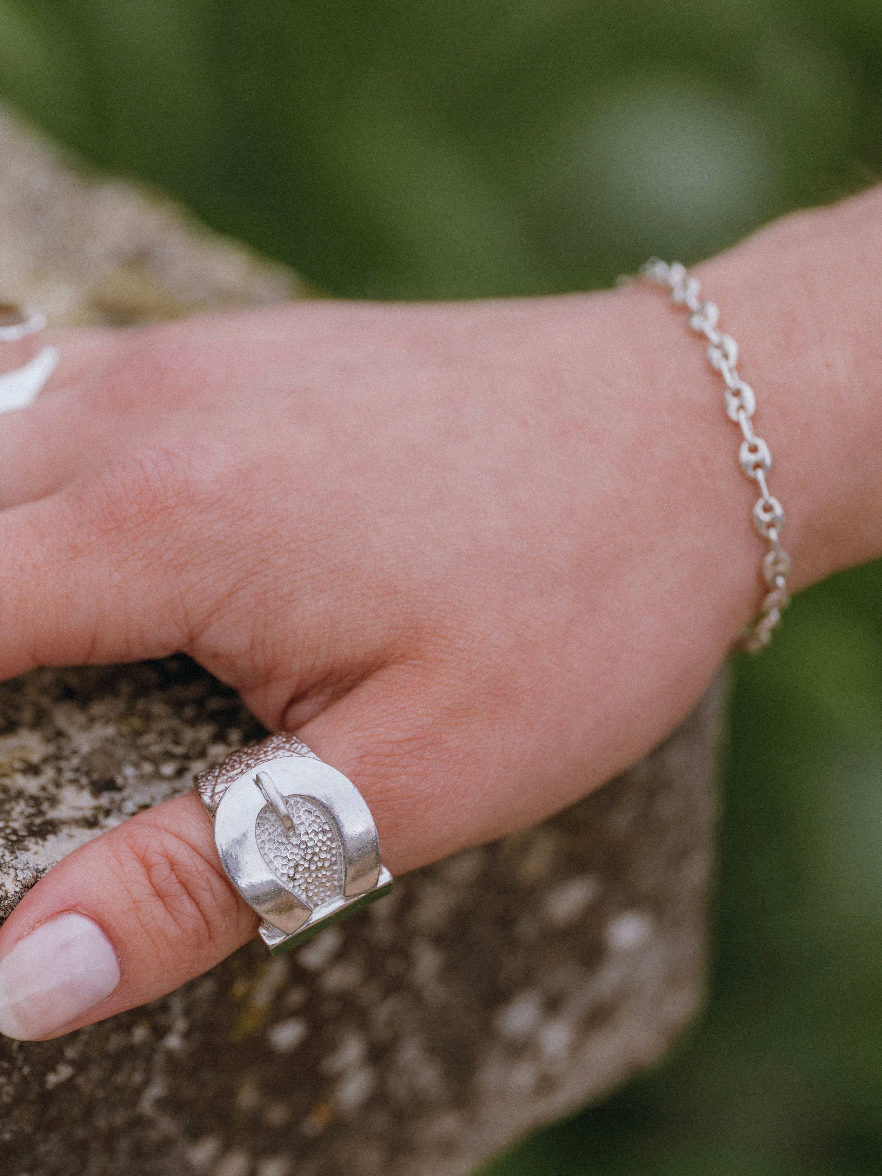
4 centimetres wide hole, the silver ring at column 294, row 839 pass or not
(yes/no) yes
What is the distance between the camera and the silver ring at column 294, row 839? about 18.2 centimetres
